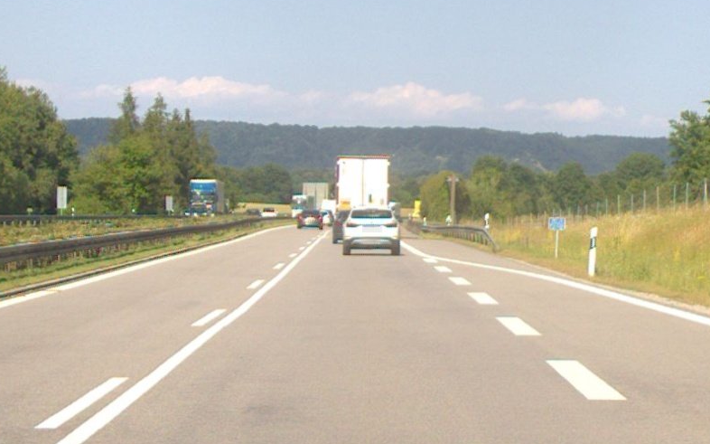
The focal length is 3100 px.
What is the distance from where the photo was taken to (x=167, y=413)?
22041mm

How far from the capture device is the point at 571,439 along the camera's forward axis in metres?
19.9

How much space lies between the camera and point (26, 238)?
57.2 meters

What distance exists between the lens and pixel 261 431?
20238 mm

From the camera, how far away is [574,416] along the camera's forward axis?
2191 cm

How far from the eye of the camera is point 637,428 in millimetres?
20826

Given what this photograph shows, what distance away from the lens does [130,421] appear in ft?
69.0

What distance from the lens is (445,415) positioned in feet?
72.3

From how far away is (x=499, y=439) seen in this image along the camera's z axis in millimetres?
19445
